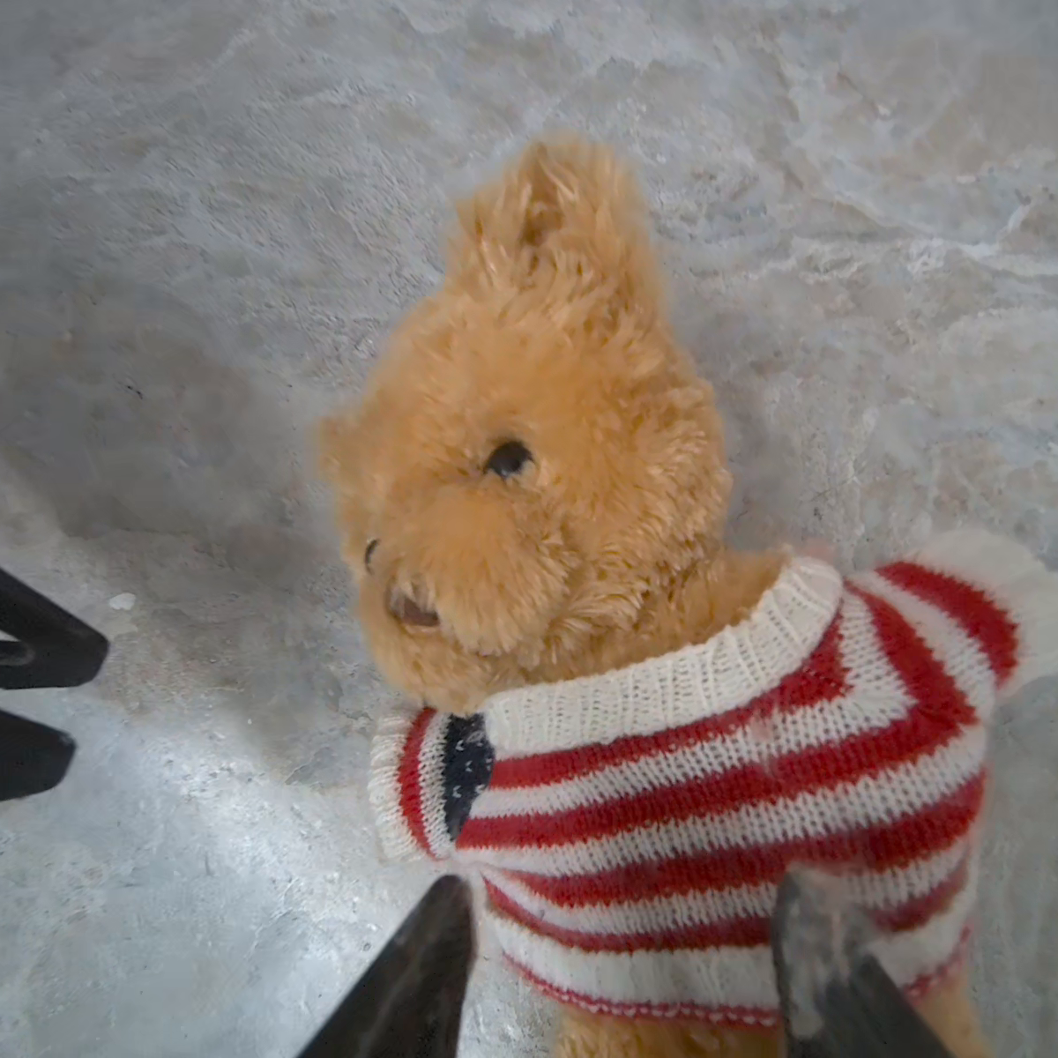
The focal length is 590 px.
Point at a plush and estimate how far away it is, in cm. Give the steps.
Pixel: (686, 714)
Edge pixels: (362, 393), (964, 963)
Size in the image = sqrt((964 - 362)**2 + (963 - 393)**2) = 829 px
Physical size ~ 18.8 cm
Distance from the camera = focal length * physical size / size in the image = 590 * 18.8 / 829 = 13.4 cm
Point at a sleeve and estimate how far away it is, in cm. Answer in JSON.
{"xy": [434, 758], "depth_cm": 18.9}
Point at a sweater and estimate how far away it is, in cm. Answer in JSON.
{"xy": [628, 795], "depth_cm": 13.8}
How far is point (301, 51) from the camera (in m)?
0.29
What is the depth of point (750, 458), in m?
0.26
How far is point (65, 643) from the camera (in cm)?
14.7
